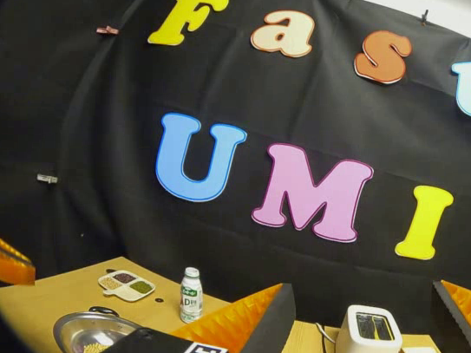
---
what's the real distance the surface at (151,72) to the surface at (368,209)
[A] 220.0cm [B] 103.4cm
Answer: B
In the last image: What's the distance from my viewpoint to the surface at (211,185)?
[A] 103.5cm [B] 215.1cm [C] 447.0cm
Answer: A
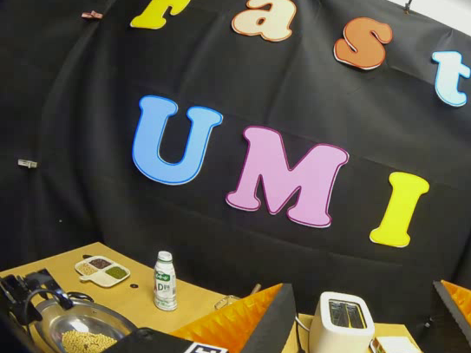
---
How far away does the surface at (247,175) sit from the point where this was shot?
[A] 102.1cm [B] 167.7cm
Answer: A
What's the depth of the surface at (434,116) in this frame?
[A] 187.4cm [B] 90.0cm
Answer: B
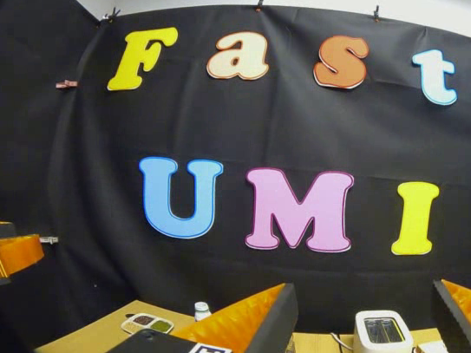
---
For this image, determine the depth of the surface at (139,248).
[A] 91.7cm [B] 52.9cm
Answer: A
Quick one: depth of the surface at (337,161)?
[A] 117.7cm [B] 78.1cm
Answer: B
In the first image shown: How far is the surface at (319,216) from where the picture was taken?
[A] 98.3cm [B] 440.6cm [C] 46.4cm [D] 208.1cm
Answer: A
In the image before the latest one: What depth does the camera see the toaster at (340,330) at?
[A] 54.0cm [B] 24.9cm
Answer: A
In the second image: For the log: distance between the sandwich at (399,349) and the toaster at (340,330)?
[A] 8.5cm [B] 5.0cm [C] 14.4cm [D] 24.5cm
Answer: D
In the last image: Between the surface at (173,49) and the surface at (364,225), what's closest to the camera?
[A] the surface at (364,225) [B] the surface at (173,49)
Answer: A
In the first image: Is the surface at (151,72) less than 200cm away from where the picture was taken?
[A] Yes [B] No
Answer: A
